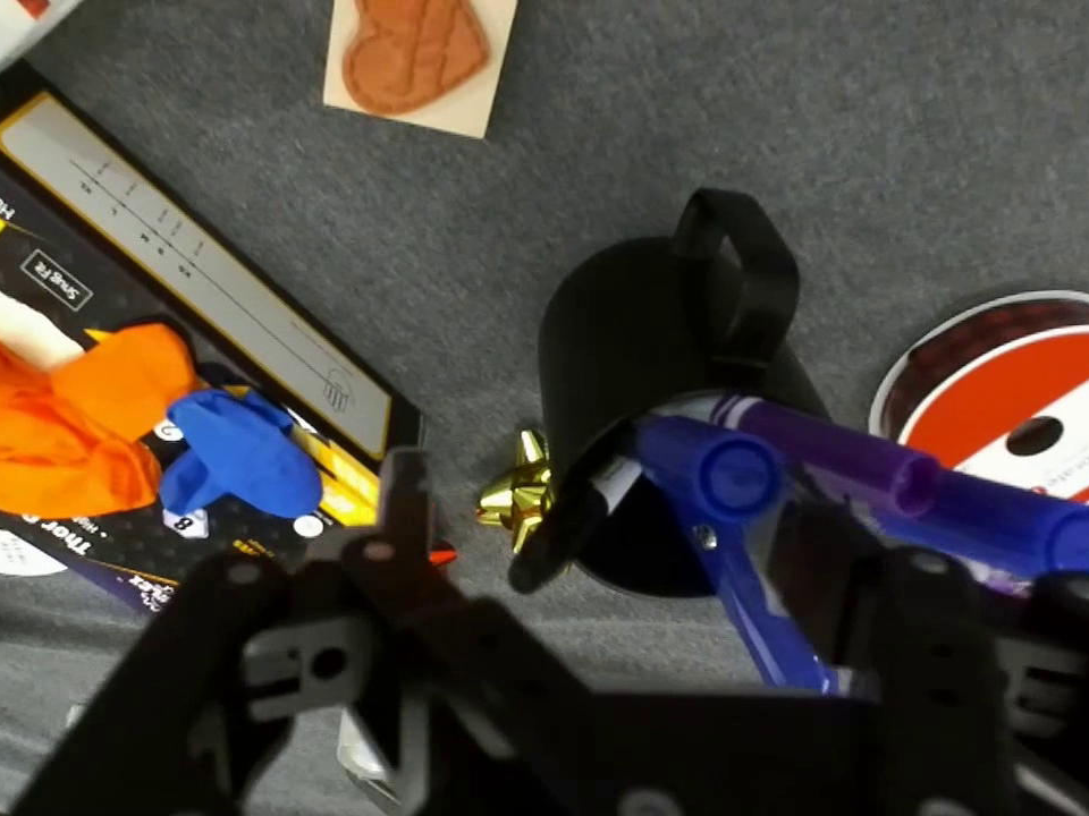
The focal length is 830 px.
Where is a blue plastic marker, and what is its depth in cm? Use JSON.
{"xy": [1032, 534], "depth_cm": 14.8}
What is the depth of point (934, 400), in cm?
31.2
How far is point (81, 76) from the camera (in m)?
0.276
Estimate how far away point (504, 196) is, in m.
0.299
